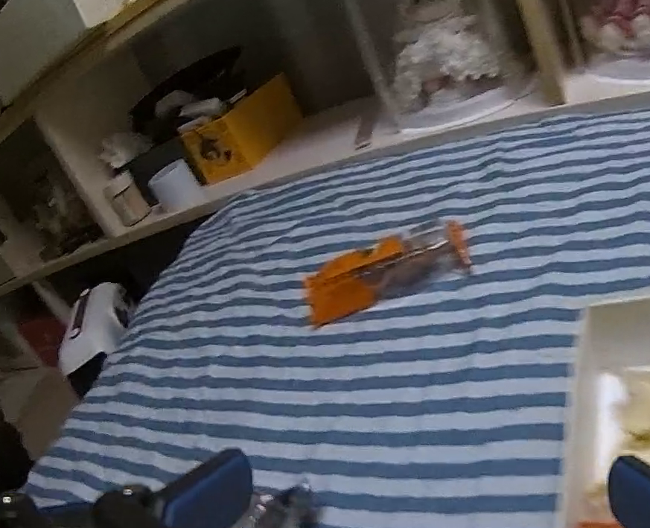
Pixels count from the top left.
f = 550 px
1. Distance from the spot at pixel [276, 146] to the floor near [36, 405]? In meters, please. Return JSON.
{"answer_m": 0.907}
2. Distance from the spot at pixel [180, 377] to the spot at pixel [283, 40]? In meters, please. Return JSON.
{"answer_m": 0.662}
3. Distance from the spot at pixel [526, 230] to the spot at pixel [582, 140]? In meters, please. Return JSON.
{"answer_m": 0.132}
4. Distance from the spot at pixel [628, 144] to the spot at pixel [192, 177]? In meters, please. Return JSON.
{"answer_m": 0.618}
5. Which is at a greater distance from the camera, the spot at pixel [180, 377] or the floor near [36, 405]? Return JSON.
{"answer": "floor near [36, 405]"}
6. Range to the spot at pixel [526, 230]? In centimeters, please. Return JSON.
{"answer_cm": 40.2}
